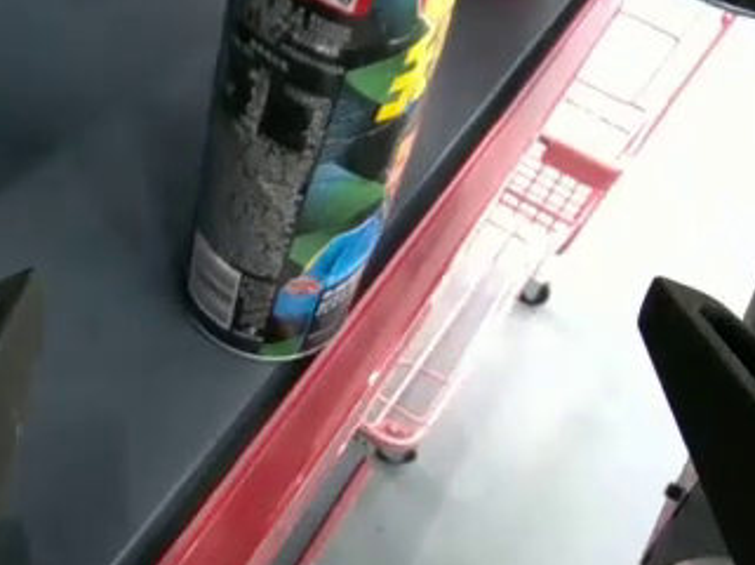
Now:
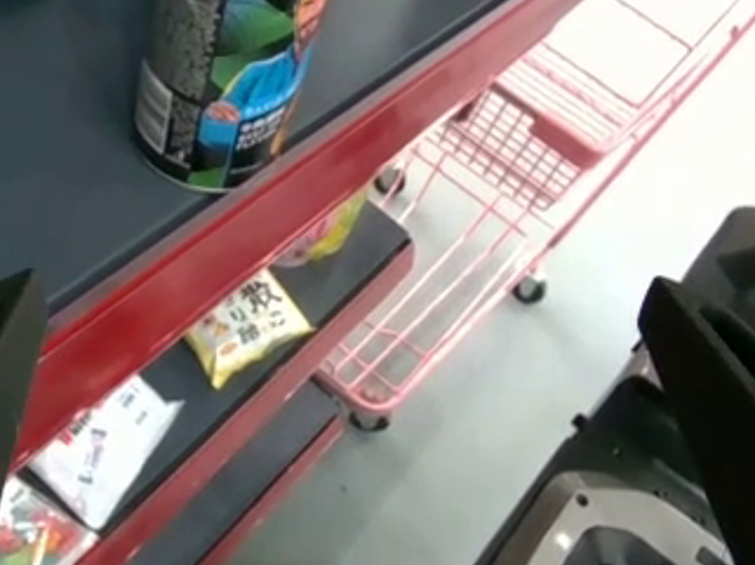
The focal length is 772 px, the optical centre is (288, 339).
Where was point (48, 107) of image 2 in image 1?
[88, 289]
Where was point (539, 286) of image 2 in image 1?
[543, 287]
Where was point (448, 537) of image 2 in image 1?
[495, 563]
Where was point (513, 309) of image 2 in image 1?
[521, 314]
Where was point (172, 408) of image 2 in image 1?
hidden
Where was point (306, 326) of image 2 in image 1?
hidden
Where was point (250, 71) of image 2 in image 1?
[335, 244]
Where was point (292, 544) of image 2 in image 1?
out of view
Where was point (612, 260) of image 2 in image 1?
[610, 247]
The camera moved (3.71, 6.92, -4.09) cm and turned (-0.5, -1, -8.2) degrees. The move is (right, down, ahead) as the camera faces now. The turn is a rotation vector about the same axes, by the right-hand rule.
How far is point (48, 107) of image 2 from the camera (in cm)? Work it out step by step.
In image 1: (88, 289)
Lens distortion: small
Without the rotation = (88, 289) rotated by (0.5, 1, 8.2) degrees = (112, 256)
Shift in y = 256 − 107 = 149 px
Pixels from centre = 256 − 339 = -83 px
Depth = (focal length × move down − pixels from centre × move ahead) / shift = (772 × 6.92 − (-83) × (-4.09)) / 149 = (5342.24 − 339.47) / 149 = 5002.77 / 149 = 33.6 cm
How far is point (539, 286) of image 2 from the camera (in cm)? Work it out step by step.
In image 1: (543, 287)
Lens distortion: small
Without the rotation = (543, 287) rotated by (0.5, 1, 8.2) degrees = (563, 318)
Shift in y = 318 − 286 = 32 px
Pixels from centre = 318 − 339 = -21 px
Depth = (focal length × move down − pixels from centre × move ahead) / shift = (772 × 6.92 − (-21) × (-4.09)) / 32 = (5342.24 − 85.89) / 32 = 5256.35 / 32 = 164.3 cm
